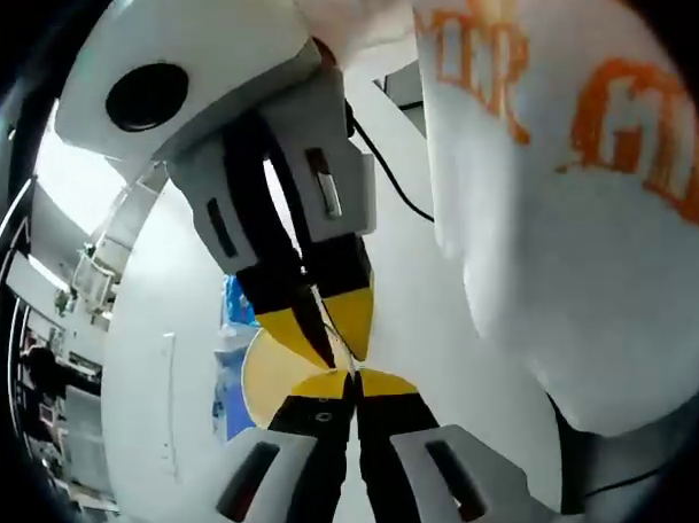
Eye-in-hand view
**For this photo, is the spot at pixel x=387, y=285 or the spot at pixel x=295, y=373 closer to the camera? Answer in JSON.**
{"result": "spot at pixel x=295, y=373"}

**For this photo, is the spot at pixel x=408, y=146 or the spot at pixel x=429, y=319 closer to the camera? Answer in JSON.**
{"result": "spot at pixel x=429, y=319"}

**For this photo, is the spot at pixel x=171, y=343 or the spot at pixel x=444, y=359 closer to the camera? Answer in JSON.**
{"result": "spot at pixel x=444, y=359"}

**How far does the camera sit from the spot at pixel x=207, y=306? In centimetres, please. Answer in JSON.**
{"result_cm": 37.6}

